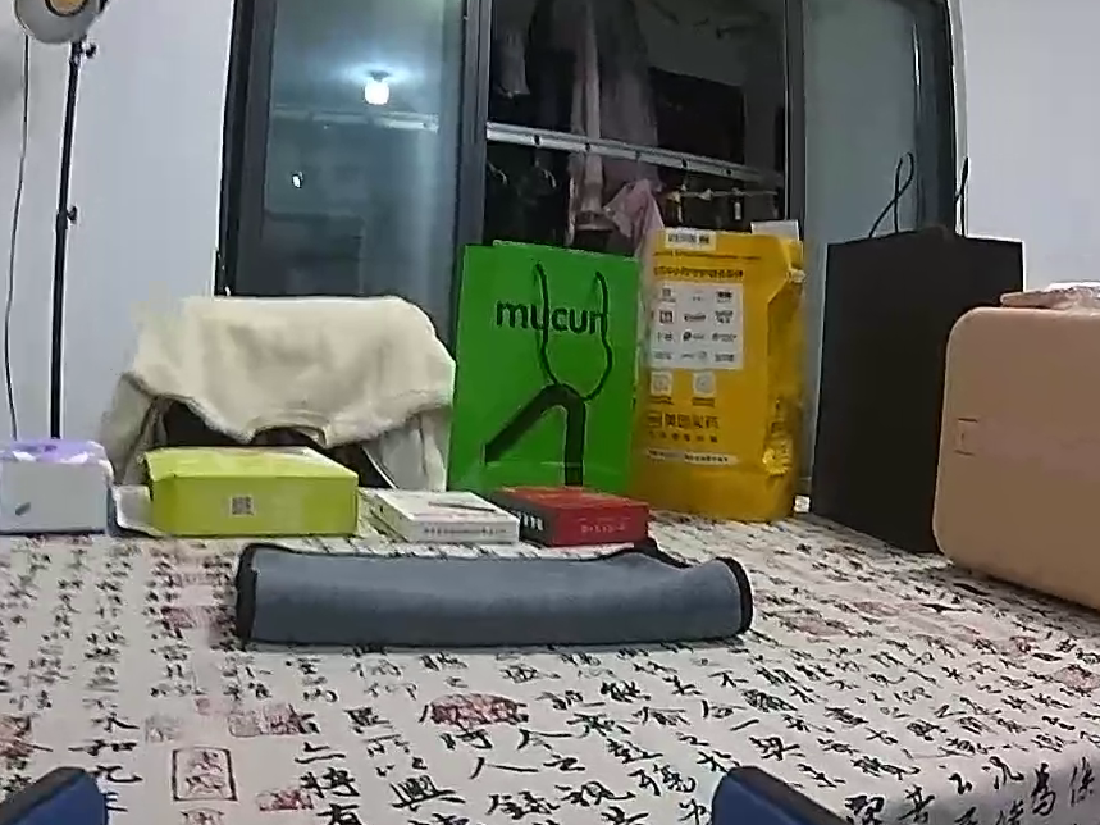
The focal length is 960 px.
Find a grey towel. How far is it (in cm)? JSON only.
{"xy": [639, 596], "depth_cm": 53.0}
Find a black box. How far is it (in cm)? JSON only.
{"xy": [895, 296], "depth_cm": 89.8}
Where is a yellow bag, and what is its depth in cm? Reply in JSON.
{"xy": [724, 377], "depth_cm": 97.4}
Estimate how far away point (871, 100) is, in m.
2.66
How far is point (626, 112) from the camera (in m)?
3.48
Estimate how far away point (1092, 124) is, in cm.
246.2
